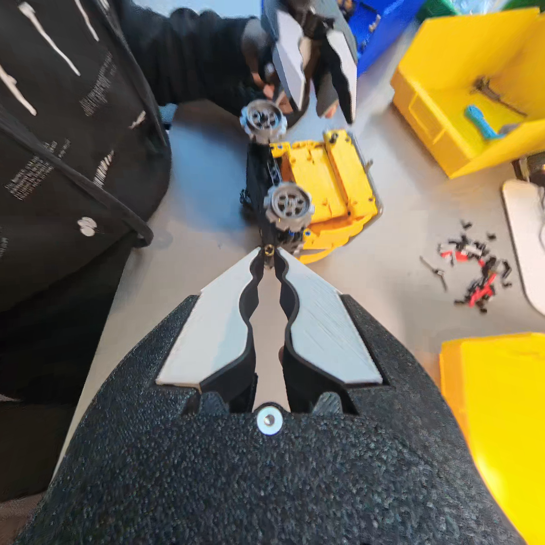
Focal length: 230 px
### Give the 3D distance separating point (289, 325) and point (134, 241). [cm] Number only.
26.0

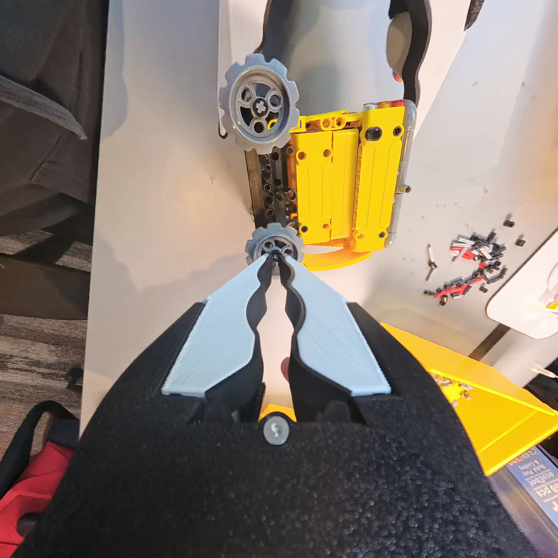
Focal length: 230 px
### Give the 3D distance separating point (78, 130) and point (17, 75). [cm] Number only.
4.7

